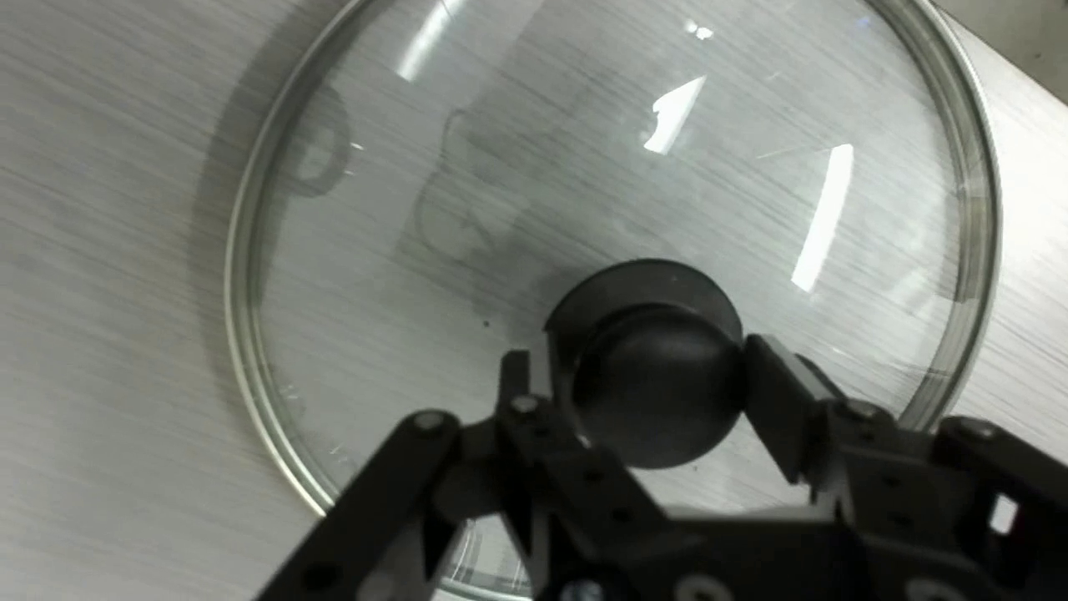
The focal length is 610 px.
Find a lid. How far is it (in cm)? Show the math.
Location: (521, 143)
Edge pixels: (228, 271), (994, 165)
Size in the image = √((994 - 228)² + (271 - 165)²) = 773 px
Actual size ≈ 25.3 cm
Distance = focal length × actual size / size in the image = 610 × 25.3 / 773 = 20.0 cm
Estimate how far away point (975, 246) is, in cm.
21.4
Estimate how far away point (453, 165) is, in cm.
19.3
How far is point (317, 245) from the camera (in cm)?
19.8
